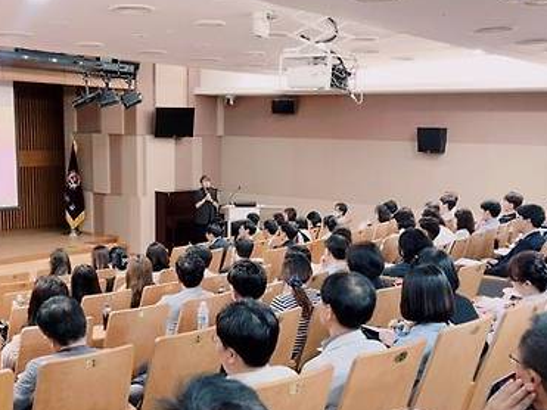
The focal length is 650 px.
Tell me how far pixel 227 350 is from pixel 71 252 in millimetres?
10547

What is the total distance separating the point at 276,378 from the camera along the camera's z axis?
248cm

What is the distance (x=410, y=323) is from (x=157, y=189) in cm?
1082

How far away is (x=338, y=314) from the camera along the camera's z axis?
298 cm

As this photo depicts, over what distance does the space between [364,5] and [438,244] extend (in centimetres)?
316

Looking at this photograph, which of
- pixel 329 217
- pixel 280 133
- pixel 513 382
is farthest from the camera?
pixel 280 133

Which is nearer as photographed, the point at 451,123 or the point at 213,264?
the point at 213,264

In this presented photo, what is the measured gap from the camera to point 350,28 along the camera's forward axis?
7625mm

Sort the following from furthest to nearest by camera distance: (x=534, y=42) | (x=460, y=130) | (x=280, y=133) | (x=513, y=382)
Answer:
(x=280, y=133), (x=460, y=130), (x=534, y=42), (x=513, y=382)

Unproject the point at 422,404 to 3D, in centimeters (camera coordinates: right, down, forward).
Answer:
(70, 94, 301)

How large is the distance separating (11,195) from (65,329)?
10.4m

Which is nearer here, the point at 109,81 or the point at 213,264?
the point at 213,264

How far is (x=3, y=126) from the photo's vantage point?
12240 millimetres

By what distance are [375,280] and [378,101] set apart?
9355 mm

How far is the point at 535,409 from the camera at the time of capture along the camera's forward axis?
1862 millimetres

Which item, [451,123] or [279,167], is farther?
[279,167]

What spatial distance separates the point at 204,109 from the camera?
1515 cm

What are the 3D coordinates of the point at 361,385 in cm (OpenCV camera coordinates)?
(36, 73, 259)

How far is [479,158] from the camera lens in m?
12.3

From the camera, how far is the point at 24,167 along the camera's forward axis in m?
14.0

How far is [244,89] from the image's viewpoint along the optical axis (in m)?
14.0

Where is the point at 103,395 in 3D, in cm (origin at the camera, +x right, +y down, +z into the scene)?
(-75, 84, 278)

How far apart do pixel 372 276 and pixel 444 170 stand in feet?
28.5
